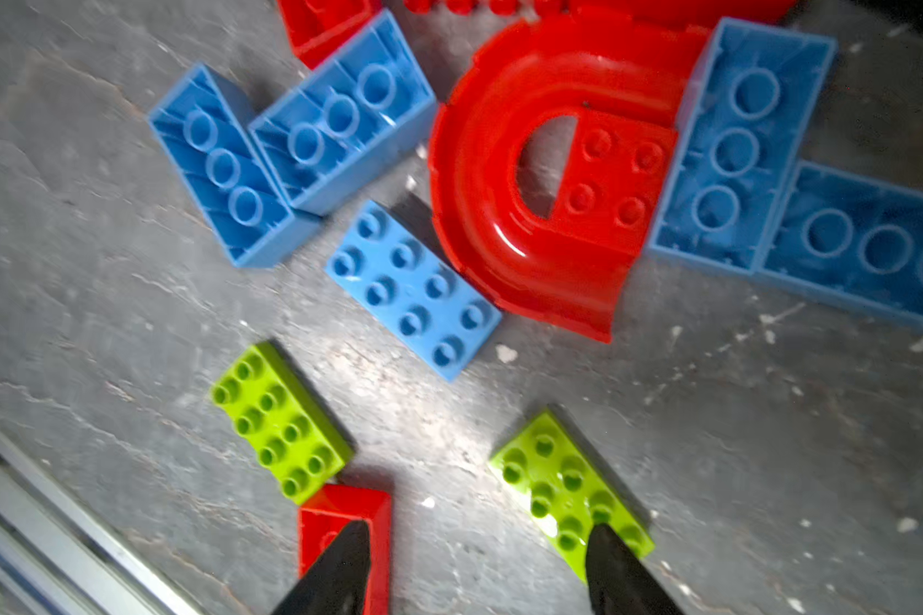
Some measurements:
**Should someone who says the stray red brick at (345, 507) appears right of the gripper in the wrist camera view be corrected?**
Yes

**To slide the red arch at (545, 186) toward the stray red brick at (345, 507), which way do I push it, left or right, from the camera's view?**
Left

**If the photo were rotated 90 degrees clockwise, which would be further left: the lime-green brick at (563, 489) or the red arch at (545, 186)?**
The lime-green brick

